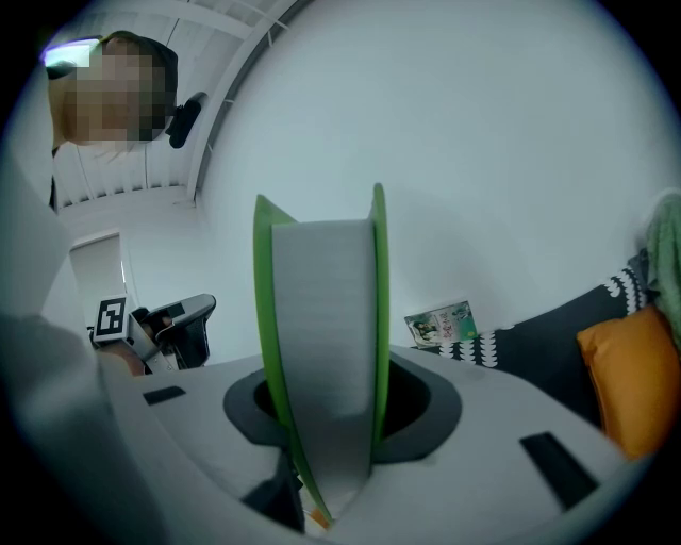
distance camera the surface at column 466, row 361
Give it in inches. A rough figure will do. Approx. 15 in
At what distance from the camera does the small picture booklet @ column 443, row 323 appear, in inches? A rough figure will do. Approx. 18 in
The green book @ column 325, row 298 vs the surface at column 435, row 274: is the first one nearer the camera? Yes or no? Yes
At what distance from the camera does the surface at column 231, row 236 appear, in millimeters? Approx. 1207 mm
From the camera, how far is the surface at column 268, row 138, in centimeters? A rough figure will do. Approx. 69 cm
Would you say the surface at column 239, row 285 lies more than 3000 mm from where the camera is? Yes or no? No
